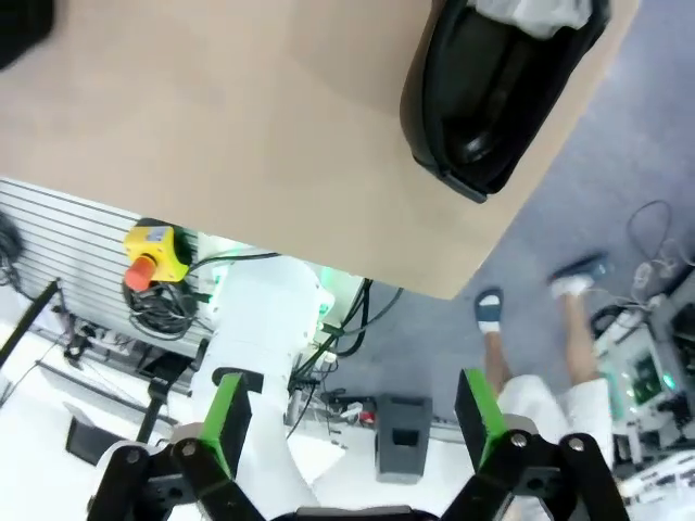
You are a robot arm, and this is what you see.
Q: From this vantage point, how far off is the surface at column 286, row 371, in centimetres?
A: The depth is 45.0 cm.
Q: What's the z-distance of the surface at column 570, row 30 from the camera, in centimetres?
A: 13.0 cm.
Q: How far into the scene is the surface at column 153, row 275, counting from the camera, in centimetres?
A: 50.5 cm or so.
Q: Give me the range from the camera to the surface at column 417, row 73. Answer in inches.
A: Close to 8.7 in.
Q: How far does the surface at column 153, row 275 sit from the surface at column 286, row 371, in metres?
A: About 0.233 m apart.
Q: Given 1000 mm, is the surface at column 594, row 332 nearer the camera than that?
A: no
